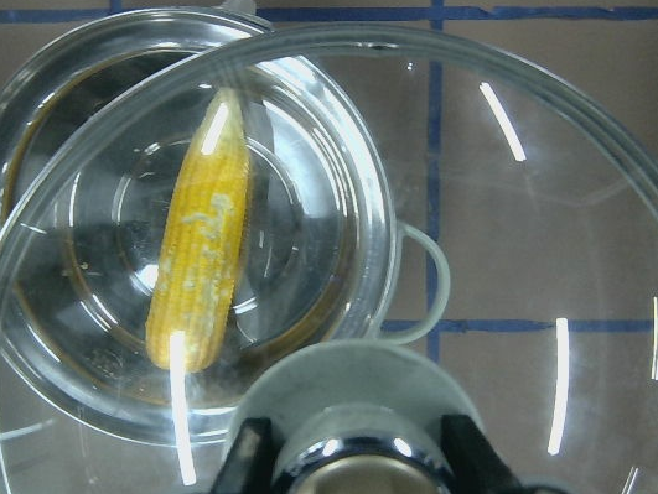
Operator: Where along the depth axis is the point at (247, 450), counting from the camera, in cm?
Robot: 13.4 cm.
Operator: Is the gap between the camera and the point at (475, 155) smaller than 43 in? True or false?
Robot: True
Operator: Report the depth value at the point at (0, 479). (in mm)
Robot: 185 mm, roughly.
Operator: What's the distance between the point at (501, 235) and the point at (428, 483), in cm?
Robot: That's roughly 34.6 cm.
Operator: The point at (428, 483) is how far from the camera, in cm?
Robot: 12.1 cm, roughly.
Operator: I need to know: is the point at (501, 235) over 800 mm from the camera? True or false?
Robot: False
